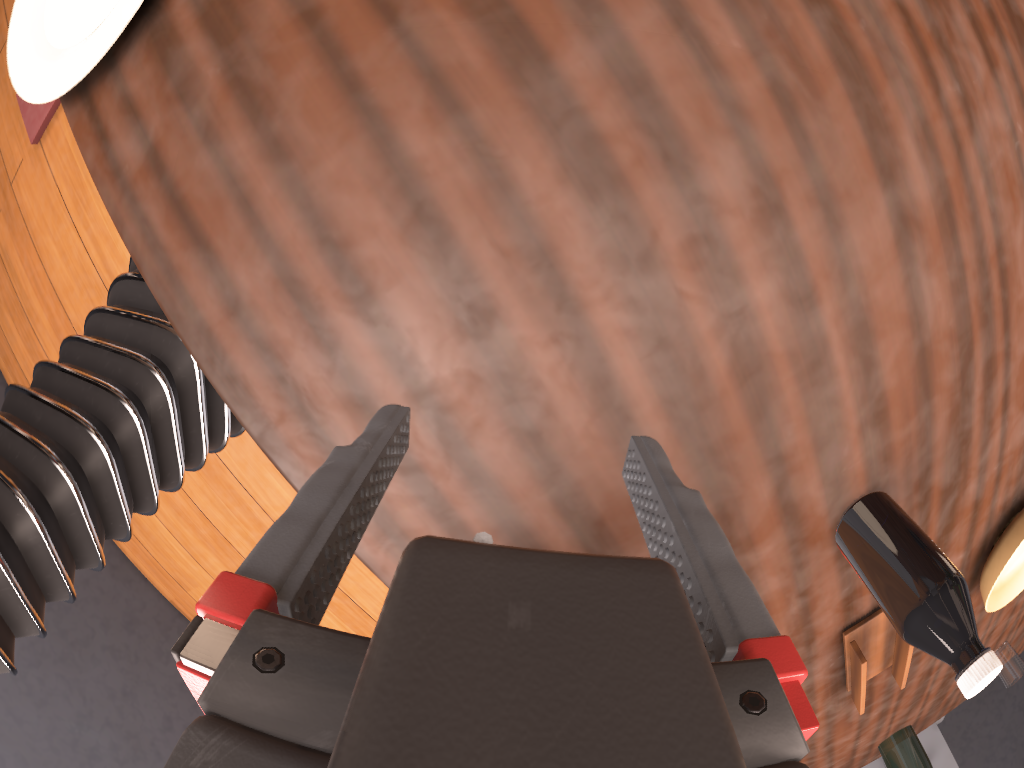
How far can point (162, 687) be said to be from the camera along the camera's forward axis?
4.252 feet

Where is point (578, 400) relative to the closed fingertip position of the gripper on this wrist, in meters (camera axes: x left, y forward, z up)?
(-0.039, 0.120, 0.011)

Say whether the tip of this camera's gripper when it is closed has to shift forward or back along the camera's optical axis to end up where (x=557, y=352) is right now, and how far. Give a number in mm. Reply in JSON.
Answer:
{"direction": "forward", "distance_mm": 109}

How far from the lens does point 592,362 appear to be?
0.277 m

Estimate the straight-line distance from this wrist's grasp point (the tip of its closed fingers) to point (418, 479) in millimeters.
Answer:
168

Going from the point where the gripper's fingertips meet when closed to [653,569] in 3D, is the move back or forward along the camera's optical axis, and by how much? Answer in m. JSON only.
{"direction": "back", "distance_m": 0.121}

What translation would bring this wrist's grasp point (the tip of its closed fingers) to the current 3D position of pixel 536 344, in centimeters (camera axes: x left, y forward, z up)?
(-1.2, 10.7, 4.5)

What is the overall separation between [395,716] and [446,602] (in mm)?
13

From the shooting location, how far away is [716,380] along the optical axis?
279 millimetres

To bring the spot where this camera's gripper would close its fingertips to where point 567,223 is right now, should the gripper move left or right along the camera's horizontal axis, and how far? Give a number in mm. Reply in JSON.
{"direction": "right", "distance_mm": 29}

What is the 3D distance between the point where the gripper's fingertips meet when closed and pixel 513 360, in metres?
0.117

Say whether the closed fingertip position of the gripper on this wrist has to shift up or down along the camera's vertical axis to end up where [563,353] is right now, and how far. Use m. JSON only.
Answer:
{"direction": "up", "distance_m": 0.040}

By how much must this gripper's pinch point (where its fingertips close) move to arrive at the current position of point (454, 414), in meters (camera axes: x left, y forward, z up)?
(0.039, 0.126, 0.002)

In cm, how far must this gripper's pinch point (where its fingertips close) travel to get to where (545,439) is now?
13.3

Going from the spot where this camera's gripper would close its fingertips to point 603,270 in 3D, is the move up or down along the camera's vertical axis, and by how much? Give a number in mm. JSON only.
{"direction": "up", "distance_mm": 87}

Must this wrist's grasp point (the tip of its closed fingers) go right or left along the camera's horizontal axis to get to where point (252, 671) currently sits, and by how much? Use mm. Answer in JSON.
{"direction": "left", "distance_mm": 36}

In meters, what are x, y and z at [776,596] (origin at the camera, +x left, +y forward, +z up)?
(-0.253, 0.357, -0.203)

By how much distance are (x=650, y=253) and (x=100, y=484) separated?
71.5cm

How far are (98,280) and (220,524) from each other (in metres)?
0.944

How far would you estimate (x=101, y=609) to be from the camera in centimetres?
124.6
